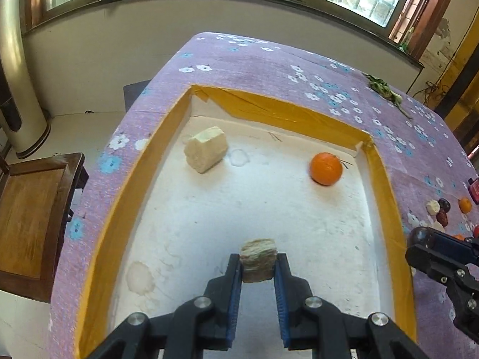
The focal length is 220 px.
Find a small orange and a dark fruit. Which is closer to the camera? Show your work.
Small orange: pixel (326, 168), depth ≈ 20.9 cm
Dark fruit: pixel (444, 205), depth ≈ 25.1 cm
Depths: 20.9 < 25.1
Answer: small orange
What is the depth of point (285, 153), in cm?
23.9
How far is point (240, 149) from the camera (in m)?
0.226
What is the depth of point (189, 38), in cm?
89.1
